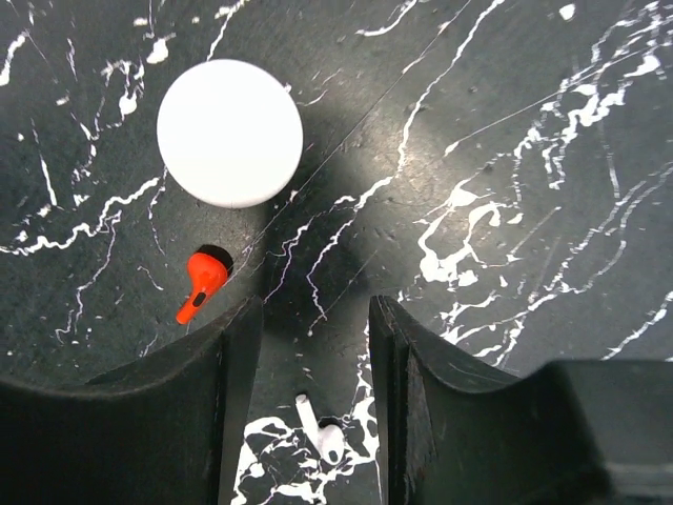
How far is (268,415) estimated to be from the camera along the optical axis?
0.188 m

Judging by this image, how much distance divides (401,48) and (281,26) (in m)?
0.043

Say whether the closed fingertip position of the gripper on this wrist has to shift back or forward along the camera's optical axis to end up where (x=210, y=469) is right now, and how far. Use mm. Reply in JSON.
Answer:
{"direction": "back", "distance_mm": 68}

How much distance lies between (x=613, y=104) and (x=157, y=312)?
0.199m

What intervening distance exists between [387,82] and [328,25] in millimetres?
29

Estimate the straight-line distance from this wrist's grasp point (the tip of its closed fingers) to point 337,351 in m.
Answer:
0.040

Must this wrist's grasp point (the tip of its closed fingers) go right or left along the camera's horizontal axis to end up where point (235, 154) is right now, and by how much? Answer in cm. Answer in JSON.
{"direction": "left", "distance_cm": 2.7}

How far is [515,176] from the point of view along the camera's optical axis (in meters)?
0.161

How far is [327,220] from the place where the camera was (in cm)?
16.5

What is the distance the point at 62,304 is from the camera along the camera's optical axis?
0.564ft

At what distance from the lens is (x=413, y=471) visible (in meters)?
0.075

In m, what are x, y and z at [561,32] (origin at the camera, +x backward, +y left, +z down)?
(-0.148, -0.081, -0.081)

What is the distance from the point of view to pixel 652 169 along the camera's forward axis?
6.36 inches

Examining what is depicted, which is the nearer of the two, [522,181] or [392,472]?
[392,472]

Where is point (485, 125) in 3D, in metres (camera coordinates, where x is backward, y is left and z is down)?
(-0.156, -0.056, -0.049)

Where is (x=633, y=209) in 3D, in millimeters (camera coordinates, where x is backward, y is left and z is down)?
(-166, -120, -19)

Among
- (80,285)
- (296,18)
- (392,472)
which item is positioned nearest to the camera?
(392,472)

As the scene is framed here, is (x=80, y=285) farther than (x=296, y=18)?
Yes

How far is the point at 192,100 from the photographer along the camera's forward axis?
136mm

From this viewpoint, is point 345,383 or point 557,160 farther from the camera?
point 345,383

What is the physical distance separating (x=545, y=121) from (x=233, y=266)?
13.4cm

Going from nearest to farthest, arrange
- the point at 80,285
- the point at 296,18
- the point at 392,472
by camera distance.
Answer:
the point at 392,472, the point at 296,18, the point at 80,285

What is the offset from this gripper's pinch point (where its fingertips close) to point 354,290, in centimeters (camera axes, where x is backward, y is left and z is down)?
(-2.3, -1.5, -0.2)

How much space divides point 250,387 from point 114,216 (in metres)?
0.092

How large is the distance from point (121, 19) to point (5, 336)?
139 mm

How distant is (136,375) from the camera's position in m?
0.075

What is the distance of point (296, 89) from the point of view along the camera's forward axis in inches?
5.95
